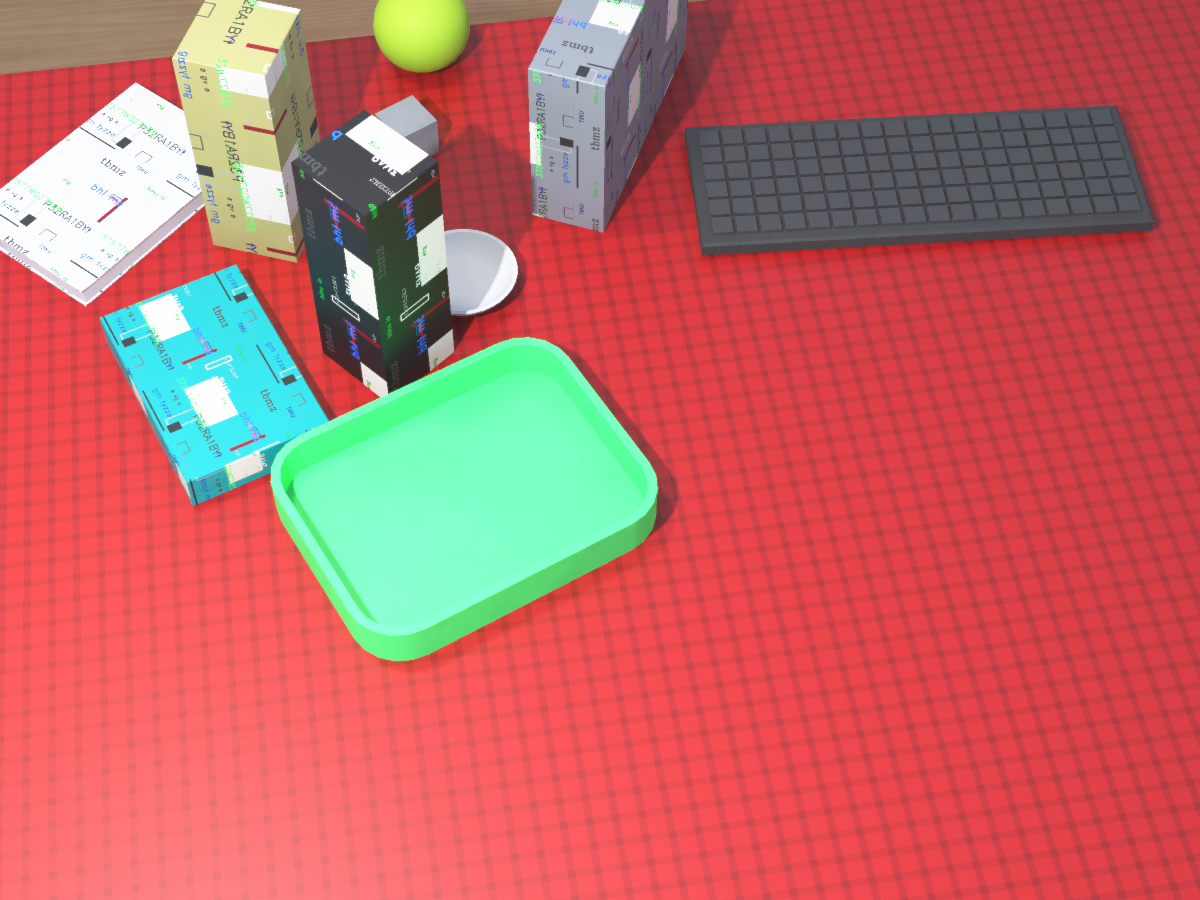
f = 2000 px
### For this image, is the bowl at (477, 271) less than 3 meters away from the camera?
A: Yes
B: No
A

### Distance of the bowl at (477, 271) relative to the keyboard at (914, 180)?
A: 0.25 meters
B: 0.36 meters
B

### The keyboard at (914, 180) is how far from the camera?
A: 2.40 meters
B: 1.59 meters
B

### Tell me the distance between the camera and the box at (597, 101).
A: 0.66 meters
B: 0.99 meters
C: 1.47 meters
C

